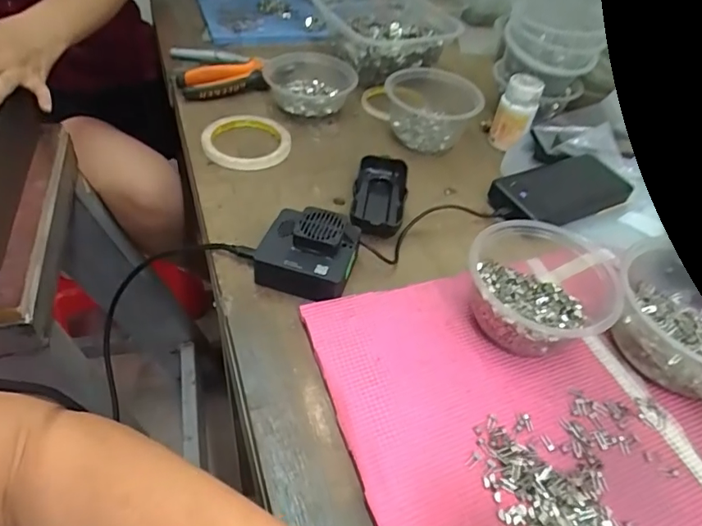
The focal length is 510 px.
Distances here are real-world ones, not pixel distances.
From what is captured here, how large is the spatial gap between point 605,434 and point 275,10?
0.736 metres

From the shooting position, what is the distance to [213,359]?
1152mm

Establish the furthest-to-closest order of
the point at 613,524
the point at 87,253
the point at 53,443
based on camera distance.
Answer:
the point at 87,253, the point at 613,524, the point at 53,443

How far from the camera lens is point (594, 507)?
32.4 centimetres

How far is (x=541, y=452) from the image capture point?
0.349 meters

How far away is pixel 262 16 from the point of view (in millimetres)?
784

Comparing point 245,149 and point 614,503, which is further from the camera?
point 245,149

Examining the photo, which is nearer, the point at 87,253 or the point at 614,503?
the point at 614,503

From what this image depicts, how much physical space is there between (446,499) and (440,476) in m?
0.014

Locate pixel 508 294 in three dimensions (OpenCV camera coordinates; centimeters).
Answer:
(13.3, 2.7, 42.6)

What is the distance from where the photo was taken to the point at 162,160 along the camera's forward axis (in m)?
0.749

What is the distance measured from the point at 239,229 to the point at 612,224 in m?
0.390

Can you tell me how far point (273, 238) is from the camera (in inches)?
17.05

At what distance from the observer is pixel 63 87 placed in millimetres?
768

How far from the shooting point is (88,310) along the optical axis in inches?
42.13

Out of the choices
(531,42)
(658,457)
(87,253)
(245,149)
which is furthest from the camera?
(87,253)

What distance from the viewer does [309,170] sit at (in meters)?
0.554

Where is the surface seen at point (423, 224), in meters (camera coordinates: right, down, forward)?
(0.072, -0.038, 0.501)

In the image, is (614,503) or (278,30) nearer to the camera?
(614,503)

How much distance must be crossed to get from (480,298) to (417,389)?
0.084m

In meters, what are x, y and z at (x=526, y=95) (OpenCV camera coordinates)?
(0.200, -0.190, 0.573)

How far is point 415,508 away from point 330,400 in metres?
0.092

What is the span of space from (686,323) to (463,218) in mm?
212
